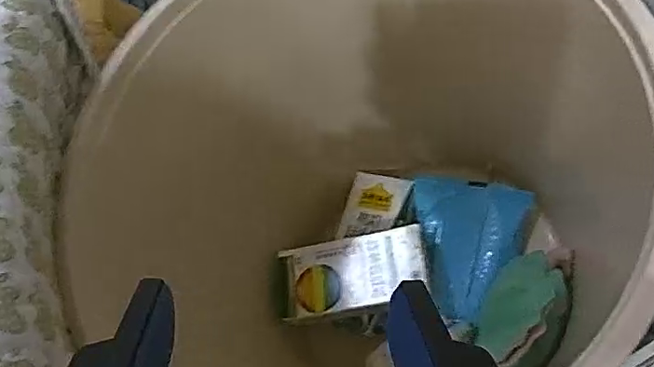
1. Tell me how far into the scene the round cream trash bin located at (x=403, y=33) sits, measured from the camera.
A) 20.9 centimeters B) 13.5 centimeters C) 32.4 centimeters D) 8.7 centimeters
C) 32.4 centimeters
2. Longest side of the small carton located at (x=347, y=278) — how long?
A) 4.8 centimeters B) 10.2 centimeters C) 21.6 centimeters D) 2.3 centimeters
B) 10.2 centimeters
3. In this image, is the small carton located at (x=347, y=278) narrower than 7.6 centimeters?
A) No B) Yes
B) Yes
4. Give me the range from the camera to the small carton located at (x=347, y=278).
A) 23.9 centimeters B) 38.8 centimeters
B) 38.8 centimeters
5. For the log: distance between the round cream trash bin located at (x=403, y=33) and the small carton located at (x=347, y=278)?
A) 32.7 centimeters B) 17.0 centimeters
B) 17.0 centimeters
